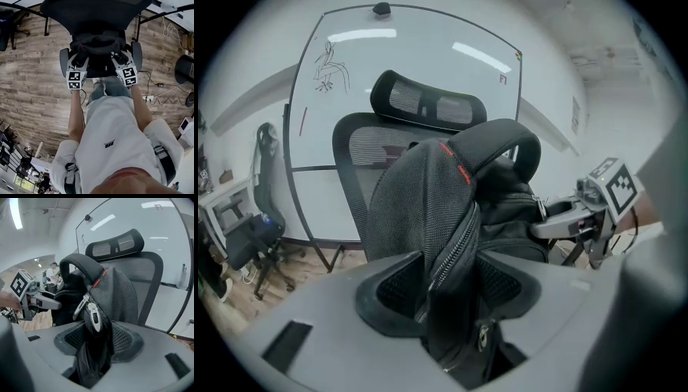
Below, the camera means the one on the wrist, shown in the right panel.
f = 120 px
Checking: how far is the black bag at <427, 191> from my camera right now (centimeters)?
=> 10.4 centimeters
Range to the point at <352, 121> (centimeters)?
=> 21.2 centimeters
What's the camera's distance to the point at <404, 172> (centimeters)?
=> 11.3 centimeters
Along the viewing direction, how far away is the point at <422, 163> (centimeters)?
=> 11.2 centimeters
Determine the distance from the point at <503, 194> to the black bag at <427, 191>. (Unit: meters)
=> 0.115 meters
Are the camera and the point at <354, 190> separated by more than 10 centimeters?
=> Yes
